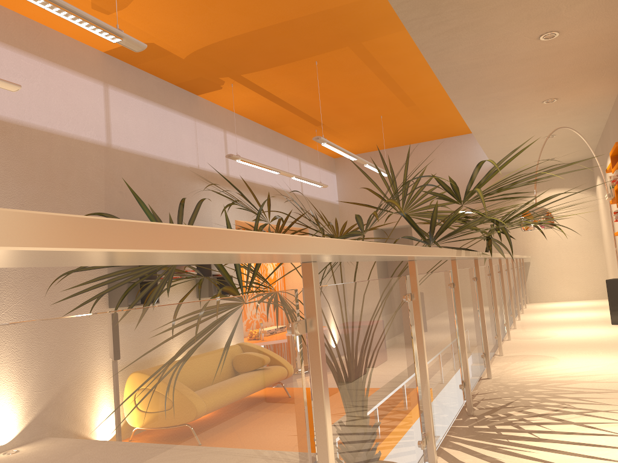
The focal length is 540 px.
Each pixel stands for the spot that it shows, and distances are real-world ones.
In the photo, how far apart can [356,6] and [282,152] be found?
4.55m

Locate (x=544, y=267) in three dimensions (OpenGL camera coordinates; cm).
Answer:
(450, -69, -1024)

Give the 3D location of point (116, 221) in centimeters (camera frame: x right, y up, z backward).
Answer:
(-17, 1, -48)

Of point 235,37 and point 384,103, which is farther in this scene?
point 384,103

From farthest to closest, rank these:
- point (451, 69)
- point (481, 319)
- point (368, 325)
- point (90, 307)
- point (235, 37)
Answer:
point (235, 37) > point (90, 307) > point (451, 69) > point (481, 319) > point (368, 325)

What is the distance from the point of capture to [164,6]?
504 centimetres

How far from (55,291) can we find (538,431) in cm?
421

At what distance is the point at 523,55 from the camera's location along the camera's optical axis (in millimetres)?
4650

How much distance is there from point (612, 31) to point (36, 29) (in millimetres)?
5115

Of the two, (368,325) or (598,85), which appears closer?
(368,325)

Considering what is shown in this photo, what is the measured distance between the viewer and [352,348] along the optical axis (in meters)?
1.49

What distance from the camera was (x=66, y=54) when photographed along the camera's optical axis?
540 cm

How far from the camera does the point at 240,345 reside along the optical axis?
3.19 ft

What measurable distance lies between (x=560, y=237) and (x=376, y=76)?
17.3 ft

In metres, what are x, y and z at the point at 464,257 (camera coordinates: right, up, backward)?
(0.76, -0.13, -2.62)

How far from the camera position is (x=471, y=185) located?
2.54 metres

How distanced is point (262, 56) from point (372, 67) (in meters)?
1.52

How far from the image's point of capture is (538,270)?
10279 millimetres

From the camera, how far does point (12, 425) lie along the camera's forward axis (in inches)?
22.1

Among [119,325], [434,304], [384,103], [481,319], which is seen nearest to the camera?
[119,325]

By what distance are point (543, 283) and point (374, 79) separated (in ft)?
18.0

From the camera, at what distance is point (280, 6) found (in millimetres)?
5238

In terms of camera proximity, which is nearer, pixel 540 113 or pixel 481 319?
pixel 481 319
